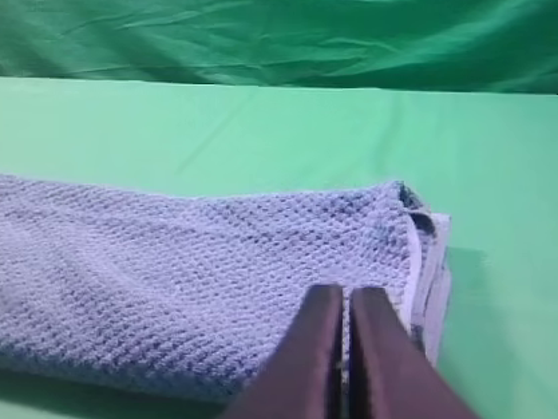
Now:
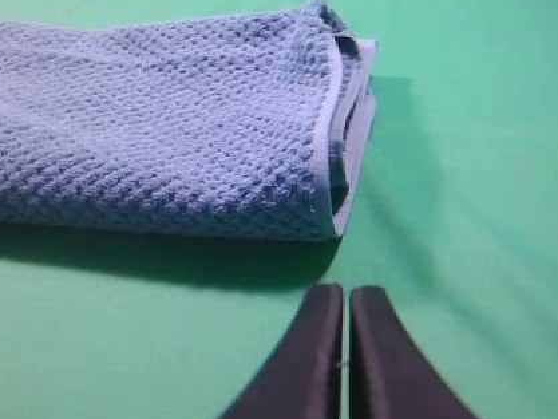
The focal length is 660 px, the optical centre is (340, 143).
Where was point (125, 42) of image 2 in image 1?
[225, 212]
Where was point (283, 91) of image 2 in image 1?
[366, 269]
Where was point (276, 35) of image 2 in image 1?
[359, 211]
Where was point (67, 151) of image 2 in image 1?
[180, 327]
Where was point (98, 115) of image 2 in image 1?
[203, 288]
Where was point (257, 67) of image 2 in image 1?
[342, 242]
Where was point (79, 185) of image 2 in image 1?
[190, 361]
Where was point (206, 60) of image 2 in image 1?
[297, 234]
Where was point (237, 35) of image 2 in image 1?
[324, 210]
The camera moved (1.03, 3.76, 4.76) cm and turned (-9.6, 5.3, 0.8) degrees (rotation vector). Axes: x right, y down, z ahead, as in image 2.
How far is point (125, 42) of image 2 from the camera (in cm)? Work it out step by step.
Match in image 1: (225, 212)
Lens distortion: small
Corrected for the turn = (225, 212) rotated by (9.6, -5.3, -0.8) degrees = (162, 103)
Parallax in y = 103 − 42 = 61 px
Pixels from centre = 103 − 143 = -40 px
Depth = (focal length × move down − pixels from centre × move ahead) ÷ parallax = (660 × 3.76 − (-40) × 4.76) ÷ 61 = (2481.6 − (-190.4)) ÷ 61 = 2672 ÷ 61 = 43.8 cm
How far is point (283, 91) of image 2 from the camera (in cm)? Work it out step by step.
Match in image 1: (366, 269)
Lens distortion: small
Corrected for the turn = (366, 269) rotated by (9.6, -5.3, -0.8) degrees = (306, 157)
Parallax in y = 157 − 91 = 66 px
Pixels from centre = 157 − 143 = 14 px
Depth = (focal length × move down − pixels from centre × move ahead) ÷ parallax = (660 × 3.76 − 14 × 4.76) ÷ 66 = (2481.6 − 66.64) ÷ 66 = 2414.96 ÷ 66 = 36.6 cm
